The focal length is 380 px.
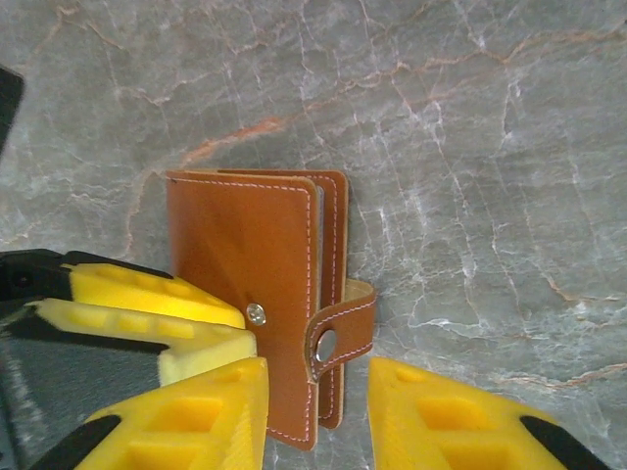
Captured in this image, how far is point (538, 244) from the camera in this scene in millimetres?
123

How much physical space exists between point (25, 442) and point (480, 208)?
0.14 metres

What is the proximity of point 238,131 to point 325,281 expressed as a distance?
7.3 cm

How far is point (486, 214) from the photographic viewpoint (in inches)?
5.04

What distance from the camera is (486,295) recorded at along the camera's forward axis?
131 mm

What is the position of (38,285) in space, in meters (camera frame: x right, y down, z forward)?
(-0.093, 0.018, 0.126)

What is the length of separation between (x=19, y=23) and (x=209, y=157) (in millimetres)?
138

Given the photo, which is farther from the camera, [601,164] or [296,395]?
[296,395]

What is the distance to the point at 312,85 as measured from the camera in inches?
5.70

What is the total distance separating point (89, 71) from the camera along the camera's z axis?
0.19 metres

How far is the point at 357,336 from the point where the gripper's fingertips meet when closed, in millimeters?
42

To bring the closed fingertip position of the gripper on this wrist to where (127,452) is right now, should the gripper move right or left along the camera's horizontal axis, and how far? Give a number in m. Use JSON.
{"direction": "left", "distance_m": 0.029}

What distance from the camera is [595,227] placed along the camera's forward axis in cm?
11.7

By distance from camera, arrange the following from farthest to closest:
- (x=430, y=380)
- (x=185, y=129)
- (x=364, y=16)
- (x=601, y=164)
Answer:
(x=185, y=129)
(x=364, y=16)
(x=601, y=164)
(x=430, y=380)

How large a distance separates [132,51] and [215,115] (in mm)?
55

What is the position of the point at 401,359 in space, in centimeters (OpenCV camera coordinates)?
(3.2, 4.9, 14.6)

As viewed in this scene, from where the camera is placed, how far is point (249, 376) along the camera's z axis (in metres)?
0.08

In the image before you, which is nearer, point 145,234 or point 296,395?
point 296,395

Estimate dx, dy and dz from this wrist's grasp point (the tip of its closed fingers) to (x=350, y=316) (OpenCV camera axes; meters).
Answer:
(0.011, -0.007, 0.036)

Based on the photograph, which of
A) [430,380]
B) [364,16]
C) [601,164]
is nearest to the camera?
[430,380]

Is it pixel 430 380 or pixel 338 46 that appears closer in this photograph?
pixel 430 380

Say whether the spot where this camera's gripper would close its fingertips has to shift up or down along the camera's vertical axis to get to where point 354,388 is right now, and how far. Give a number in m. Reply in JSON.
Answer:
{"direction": "down", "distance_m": 0.028}

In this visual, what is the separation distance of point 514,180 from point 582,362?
0.06 metres

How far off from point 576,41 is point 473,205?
0.183 ft

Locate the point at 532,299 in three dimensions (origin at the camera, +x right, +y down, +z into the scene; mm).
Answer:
(71, 22, 126)

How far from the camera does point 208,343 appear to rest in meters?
0.11

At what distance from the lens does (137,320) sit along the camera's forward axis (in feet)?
0.36
